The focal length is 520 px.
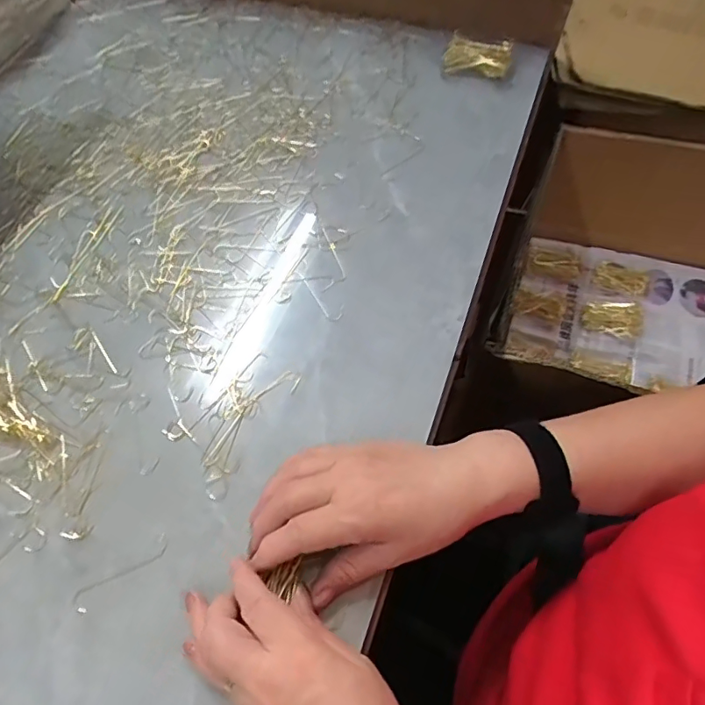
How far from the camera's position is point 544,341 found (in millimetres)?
706

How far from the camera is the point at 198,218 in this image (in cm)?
48.0

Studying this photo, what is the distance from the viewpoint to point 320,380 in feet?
1.30

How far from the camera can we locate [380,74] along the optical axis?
1.866 feet

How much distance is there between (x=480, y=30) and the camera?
657 millimetres

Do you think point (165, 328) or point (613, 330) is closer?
point (165, 328)

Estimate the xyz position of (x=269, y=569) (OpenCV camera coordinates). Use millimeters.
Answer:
(-50, 130, 310)

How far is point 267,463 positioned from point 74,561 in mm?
140

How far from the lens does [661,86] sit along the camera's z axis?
71.1cm

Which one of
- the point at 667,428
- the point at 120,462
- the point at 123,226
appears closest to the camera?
the point at 667,428

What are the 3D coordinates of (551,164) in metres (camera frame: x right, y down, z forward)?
(0.243, -0.230, 0.635)

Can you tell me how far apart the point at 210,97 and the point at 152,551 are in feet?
1.56

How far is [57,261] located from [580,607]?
1.585 feet

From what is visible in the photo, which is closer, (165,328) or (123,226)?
(165,328)

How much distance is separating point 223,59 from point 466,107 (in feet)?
0.97

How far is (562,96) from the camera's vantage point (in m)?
0.60

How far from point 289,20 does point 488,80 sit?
0.879 ft

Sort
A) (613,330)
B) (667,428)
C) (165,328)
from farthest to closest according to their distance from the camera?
(613,330) → (165,328) → (667,428)

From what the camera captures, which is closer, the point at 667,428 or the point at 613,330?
the point at 667,428

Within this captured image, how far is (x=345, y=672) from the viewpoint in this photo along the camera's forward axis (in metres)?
0.26

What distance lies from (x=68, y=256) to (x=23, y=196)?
0.341 feet

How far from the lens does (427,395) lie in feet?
1.27

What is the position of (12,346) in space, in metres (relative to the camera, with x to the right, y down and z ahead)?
(-0.278, -0.005, 0.425)
